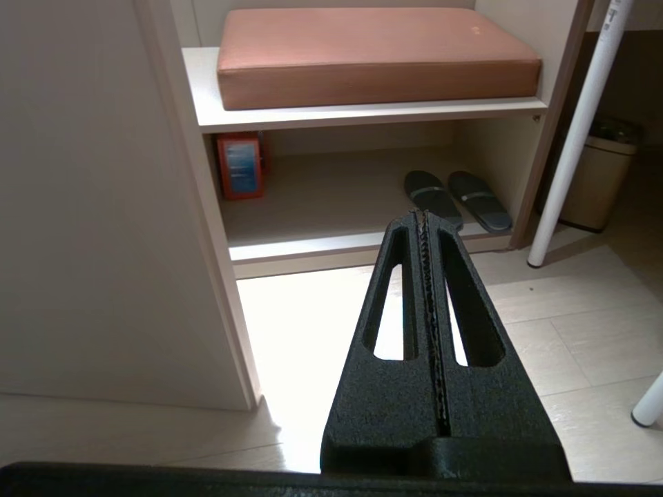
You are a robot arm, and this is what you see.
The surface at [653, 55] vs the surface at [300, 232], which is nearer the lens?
The surface at [300, 232]
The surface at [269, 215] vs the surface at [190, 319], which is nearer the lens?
The surface at [190, 319]
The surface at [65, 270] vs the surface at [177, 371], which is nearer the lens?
The surface at [65, 270]
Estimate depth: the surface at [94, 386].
88.5 cm
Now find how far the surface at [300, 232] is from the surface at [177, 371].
50.4 cm
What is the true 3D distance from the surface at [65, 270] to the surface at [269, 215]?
63.2 cm
